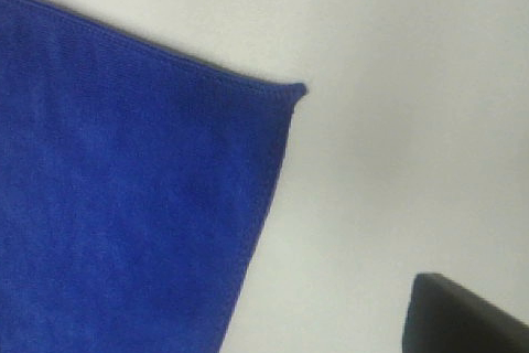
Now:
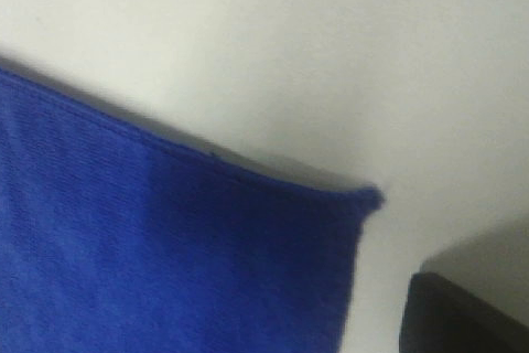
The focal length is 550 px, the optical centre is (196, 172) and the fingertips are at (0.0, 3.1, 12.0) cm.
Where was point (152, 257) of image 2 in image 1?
[154, 140]
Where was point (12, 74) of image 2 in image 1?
[62, 11]
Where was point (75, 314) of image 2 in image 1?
[89, 190]
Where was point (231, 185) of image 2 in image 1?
[215, 84]
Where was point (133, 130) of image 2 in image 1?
[152, 49]
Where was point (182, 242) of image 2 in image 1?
[177, 127]
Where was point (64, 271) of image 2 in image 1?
[84, 158]
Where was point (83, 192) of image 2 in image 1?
[107, 97]
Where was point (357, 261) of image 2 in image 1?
[290, 130]
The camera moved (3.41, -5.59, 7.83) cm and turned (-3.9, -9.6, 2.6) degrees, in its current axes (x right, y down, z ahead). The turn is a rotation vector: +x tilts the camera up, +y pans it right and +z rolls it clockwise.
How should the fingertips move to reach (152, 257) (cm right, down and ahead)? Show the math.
In image 1: (154, 140)
Lens distortion: small
With the camera's turn undone = (154, 140) rotated by (3.9, 9.6, -2.6) degrees = (244, 102)
Parallax in y = 102 - 257 = -155 px
Pixels from centre = 102 - 172 = -70 px
Depth = (focal length * move down - pixels from centre * move ahead) / parallax = (550 * (-5.59) - (-70) * 7.83) / (-155) = (-3074.5 - (-548.1)) / (-155) = -2526.4 / (-155) = 16.3 cm
Right of the camera = (x - centre x) * depth / focal length = (152 - 196) * 16.3 / 550 = -1.3 cm
Down from the camera = (y - centre y) * depth / focal length = (257 - 172) * 16.3 / 550 = 2.5 cm
Offset = (right, down, depth) - fingertips = (-1.3, 2.5, 16.3) - (0.0, 3.1, 12.0) = (-1.3, -0.6, 4.3) cm
Is that point where the fingertips would close? no
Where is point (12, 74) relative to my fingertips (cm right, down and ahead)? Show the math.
In image 1: (62, 11)
Lens distortion: small
With the camera's turn undone = (62, 11) rotated by (3.9, 9.6, -2.6) degrees = (147, -21)
Parallax in x = 147 - 12 = 135 px
Pixels from centre = 147 - 196 = -49 px
Depth = (focal length * move right - pixels from centre * move ahead) / parallax = (550 * 3.41 - (-49) * 7.83) / 135 = (1875.5 - (-383.67)) / 135 = 2259.17 / 135 = 16.7 cm
Right of the camera = (x - centre x) * depth / focal length = (12 - 196) * 16.7 / 550 = -5.6 cm
Down from the camera = (y - centre y) * depth / focal length = (74 - 172) * 16.7 / 550 = -3.0 cm
Offset = (right, down, depth) - fingertips = (-5.6, -3.0, 16.7) - (0.0, 3.1, 12.0) = (-5.6, -6.1, 4.7) cm
Is that point where the fingertips would close? no
